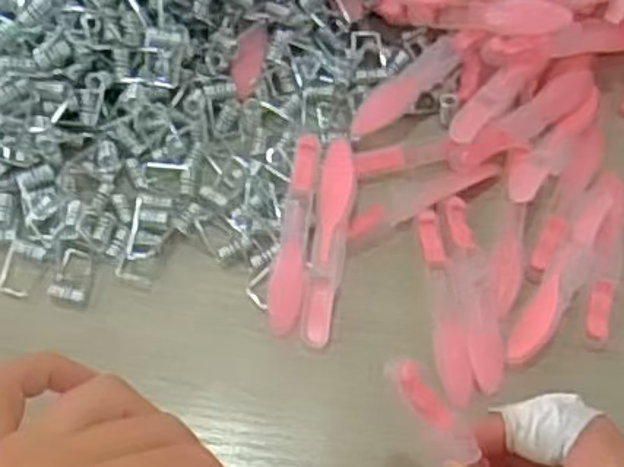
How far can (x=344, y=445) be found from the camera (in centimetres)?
29.8

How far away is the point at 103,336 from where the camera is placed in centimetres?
31.4

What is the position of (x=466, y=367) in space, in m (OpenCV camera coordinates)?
(0.056, 0.050, 0.309)

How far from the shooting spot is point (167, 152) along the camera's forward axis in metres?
0.344

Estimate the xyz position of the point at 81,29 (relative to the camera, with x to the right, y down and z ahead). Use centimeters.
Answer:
(-9.3, -8.0, 33.8)

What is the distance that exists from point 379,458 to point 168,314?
0.096 metres

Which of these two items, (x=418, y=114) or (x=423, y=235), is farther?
(x=418, y=114)

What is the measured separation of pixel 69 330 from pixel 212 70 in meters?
0.126

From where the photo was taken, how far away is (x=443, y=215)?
339 mm

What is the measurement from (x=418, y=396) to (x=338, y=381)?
0.203 feet

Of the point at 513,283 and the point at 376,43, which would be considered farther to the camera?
the point at 376,43

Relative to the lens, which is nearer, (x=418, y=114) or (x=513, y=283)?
(x=513, y=283)

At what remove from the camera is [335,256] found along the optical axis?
320mm

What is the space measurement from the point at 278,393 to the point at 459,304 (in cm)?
7.6

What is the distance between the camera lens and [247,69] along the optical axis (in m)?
0.364

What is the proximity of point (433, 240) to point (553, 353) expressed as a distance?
0.205 ft

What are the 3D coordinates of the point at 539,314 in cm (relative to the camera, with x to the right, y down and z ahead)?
(8.4, 3.1, 31.8)

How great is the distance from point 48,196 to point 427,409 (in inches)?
6.84

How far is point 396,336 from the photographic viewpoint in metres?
0.318

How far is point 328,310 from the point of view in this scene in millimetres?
315

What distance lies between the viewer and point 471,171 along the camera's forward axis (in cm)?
34.4
